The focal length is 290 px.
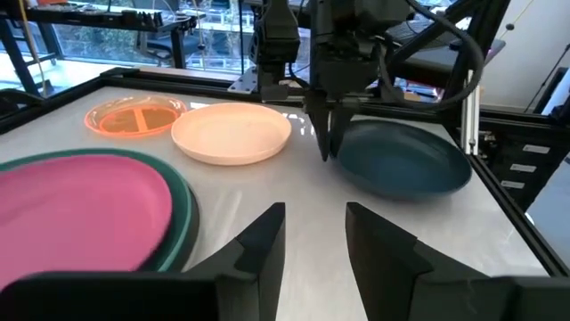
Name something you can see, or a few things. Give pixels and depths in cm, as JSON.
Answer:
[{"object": "plate", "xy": [405, 160], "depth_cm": 43.6}]

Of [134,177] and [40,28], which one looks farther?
[40,28]

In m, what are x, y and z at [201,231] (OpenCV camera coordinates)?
(-0.090, 0.071, 0.301)

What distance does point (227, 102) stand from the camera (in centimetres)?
58.4

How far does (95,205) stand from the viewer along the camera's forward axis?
29.7 cm

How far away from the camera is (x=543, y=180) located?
571 millimetres

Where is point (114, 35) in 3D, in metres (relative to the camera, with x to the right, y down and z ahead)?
(-1.727, -1.278, 2.848)

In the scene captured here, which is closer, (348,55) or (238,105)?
(348,55)

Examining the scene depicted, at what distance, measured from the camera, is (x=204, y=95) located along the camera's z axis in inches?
23.67

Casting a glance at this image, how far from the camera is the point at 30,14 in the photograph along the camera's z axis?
1776 millimetres

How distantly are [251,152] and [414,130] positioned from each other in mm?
269

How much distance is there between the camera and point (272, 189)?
0.37 meters

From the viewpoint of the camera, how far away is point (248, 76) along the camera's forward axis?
2.207 ft

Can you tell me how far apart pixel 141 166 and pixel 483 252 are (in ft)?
1.25

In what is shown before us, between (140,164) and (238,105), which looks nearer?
(140,164)

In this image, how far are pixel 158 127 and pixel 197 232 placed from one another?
27.3cm

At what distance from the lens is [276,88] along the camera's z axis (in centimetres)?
35.0

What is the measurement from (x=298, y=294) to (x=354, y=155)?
0.24 meters
